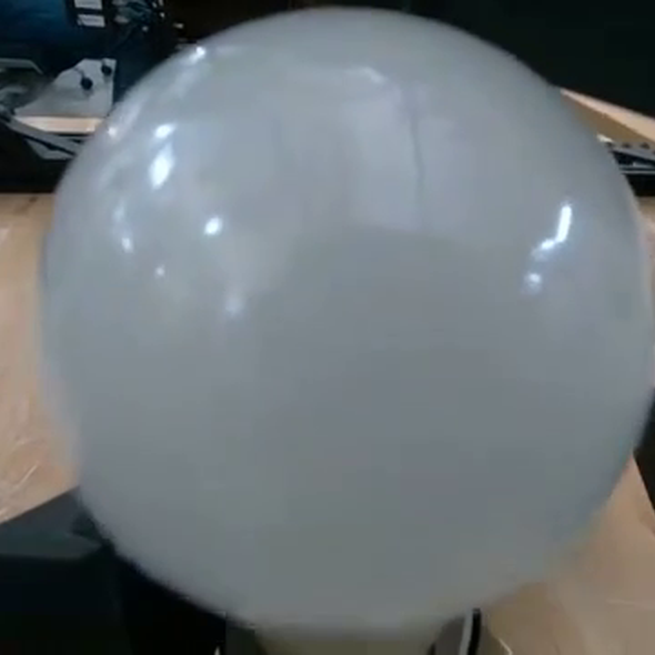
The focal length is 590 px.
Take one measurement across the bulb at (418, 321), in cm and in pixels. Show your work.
Physical size ≈ 6.7 cm
Endpoints: (42, 321), (654, 321)
Apparent size = 654 − 42 = 612 px
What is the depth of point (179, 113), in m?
0.058
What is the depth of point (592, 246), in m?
0.061
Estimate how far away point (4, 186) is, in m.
0.365
